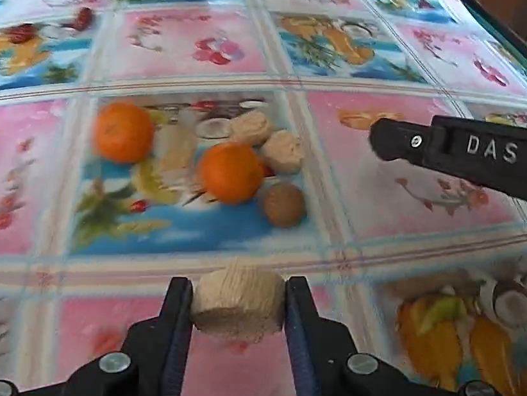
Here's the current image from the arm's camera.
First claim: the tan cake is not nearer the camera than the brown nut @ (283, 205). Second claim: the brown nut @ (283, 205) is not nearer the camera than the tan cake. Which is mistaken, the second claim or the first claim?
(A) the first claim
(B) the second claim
A
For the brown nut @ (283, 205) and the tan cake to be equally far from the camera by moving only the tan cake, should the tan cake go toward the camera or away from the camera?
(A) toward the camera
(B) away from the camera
B
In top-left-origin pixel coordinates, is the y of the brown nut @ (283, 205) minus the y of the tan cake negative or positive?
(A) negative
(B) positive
A
